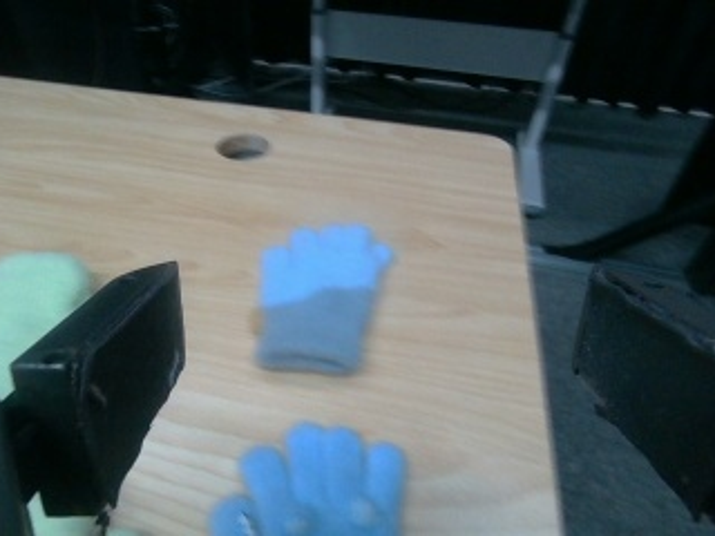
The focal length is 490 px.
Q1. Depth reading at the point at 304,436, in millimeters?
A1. Around 235 mm.

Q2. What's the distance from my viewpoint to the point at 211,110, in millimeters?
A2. Approximately 505 mm.

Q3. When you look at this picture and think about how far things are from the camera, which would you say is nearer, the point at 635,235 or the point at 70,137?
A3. The point at 70,137, I think.

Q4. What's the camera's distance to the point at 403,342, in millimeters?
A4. Around 292 mm.

